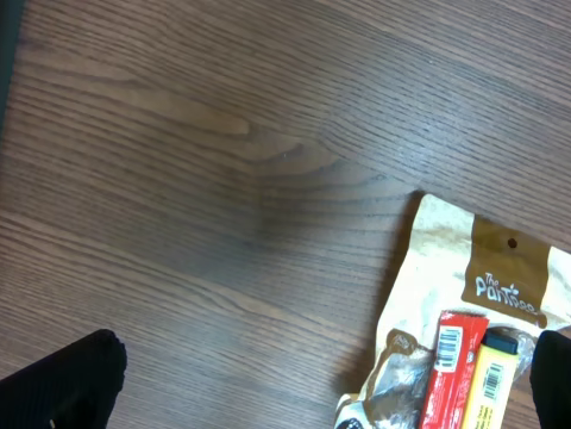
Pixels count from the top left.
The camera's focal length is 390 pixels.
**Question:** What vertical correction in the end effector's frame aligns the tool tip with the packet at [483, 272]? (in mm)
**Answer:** down 79 millimeters

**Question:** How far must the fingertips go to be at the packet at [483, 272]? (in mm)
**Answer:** about 203 millimeters

